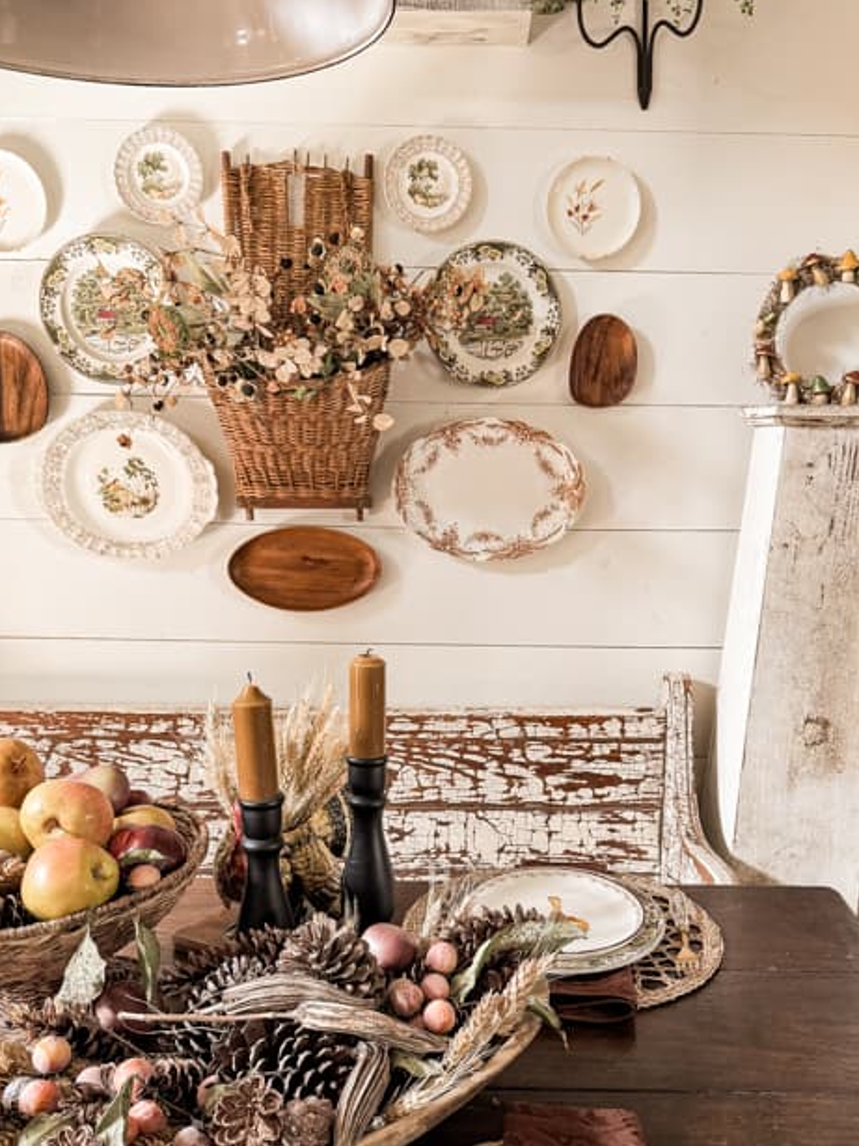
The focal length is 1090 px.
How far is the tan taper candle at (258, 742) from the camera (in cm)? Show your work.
Edges: (250, 682), (259, 804)
Actual size ≈ 10.5 cm
Size in the image = √((259 - 250)² + (804 - 682)²) = 122 px
Depth = focal length · actual size / size in the image = 1090 · 10.5 / 122 = 93.8 cm
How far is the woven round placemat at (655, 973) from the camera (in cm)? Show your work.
Edges: (403, 883), (694, 993)
Actual size ≈ 35.2 cm
Size in the image = √((694 - 403)² + (993 - 883)²) = 311 px
Depth = focal length · actual size / size in the image = 1090 · 35.2 / 311 = 123.4 cm
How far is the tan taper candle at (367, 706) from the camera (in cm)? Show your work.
Edges: (367, 652), (366, 761)
Actual size ≈ 9.9 cm
Size in the image = √((367 - 366)² + (761 - 652)²) = 109 px
Depth = focal length · actual size / size in the image = 1090 · 9.9 / 109 = 99.0 cm
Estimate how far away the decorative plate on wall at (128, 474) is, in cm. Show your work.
Edges: (40, 483), (218, 483)
Actual size ≈ 34.0 cm
Size in the image = 218 - 40 = 178 px
Depth = focal length · actual size / size in the image = 1090 · 34.0 / 178 = 208.2 cm
